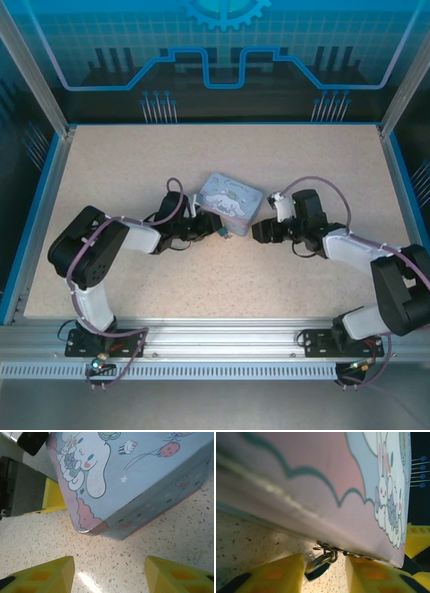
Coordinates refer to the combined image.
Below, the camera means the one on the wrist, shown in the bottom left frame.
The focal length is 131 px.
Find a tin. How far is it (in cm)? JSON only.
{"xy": [134, 482], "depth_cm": 9.8}
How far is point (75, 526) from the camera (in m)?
0.11
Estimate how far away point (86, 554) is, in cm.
18.7
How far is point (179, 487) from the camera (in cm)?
11.3
